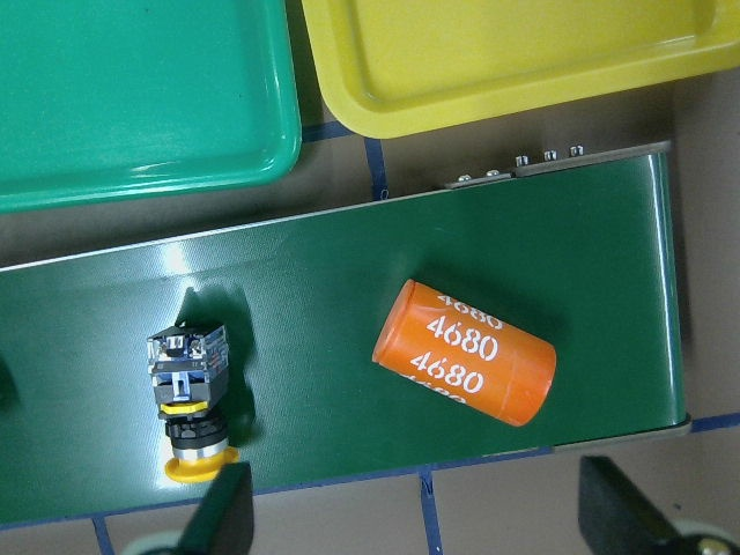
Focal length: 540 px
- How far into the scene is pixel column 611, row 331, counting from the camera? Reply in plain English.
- Pixel column 611, row 331 lies at roughly 28.6 cm from the camera.
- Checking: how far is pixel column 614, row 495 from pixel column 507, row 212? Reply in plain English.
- The real-world distance between pixel column 614, row 495 and pixel column 507, row 212 is approximately 17.4 cm.
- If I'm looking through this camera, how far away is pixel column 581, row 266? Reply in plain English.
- The camera sees pixel column 581, row 266 at a depth of 28.0 cm.
